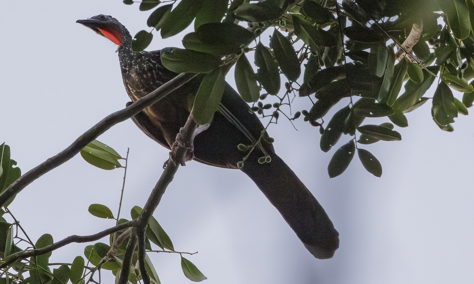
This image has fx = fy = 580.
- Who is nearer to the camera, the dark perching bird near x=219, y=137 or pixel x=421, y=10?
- Pixel x=421, y=10 is nearer.
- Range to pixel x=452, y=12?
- 62.1 centimeters, roughly.
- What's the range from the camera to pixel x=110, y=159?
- Estimated at 91.4 centimeters.
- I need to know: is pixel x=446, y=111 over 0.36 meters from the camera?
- Yes
